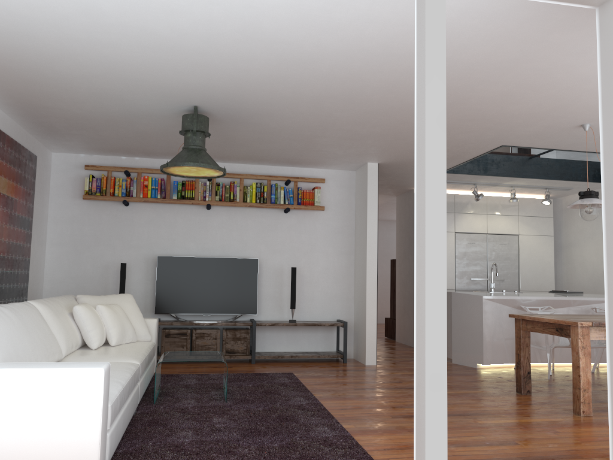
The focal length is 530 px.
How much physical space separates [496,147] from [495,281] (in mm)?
3386

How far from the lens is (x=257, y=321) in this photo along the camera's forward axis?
6597 millimetres

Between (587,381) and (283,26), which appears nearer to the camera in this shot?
(283,26)

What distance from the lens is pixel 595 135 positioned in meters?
5.26

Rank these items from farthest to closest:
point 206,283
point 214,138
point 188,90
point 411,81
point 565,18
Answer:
point 206,283, point 214,138, point 188,90, point 411,81, point 565,18

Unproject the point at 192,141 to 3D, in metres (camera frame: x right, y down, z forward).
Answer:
(-0.99, -0.77, 4.61)

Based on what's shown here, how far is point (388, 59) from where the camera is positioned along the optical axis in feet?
11.7

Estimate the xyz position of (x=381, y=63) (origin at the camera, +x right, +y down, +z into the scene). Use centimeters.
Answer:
(51, -114, 363)

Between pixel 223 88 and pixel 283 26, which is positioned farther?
pixel 223 88

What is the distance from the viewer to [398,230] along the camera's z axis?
30.0 ft

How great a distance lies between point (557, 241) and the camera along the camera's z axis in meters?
9.09

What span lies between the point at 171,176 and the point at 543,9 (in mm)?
4923

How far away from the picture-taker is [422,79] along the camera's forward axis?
6.89ft

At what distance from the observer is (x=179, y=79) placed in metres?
4.02

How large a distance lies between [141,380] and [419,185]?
2.94 meters

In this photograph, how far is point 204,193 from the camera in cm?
664

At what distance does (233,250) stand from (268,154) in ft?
4.38

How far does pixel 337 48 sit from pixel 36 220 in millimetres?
4291

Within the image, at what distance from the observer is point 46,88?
14.0ft

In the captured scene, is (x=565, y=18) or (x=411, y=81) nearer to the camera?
(x=565, y=18)

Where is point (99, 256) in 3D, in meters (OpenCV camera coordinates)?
(-2.54, 0.33, 6.50)

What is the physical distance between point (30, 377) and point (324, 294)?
4.84 metres

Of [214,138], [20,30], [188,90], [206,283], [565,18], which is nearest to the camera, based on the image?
[565,18]
